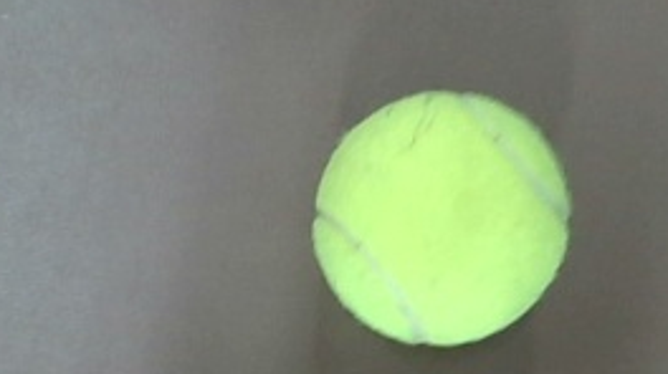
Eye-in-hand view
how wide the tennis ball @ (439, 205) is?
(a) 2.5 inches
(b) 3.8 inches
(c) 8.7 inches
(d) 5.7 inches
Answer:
a
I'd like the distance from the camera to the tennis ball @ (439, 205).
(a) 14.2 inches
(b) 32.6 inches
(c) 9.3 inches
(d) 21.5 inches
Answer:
c
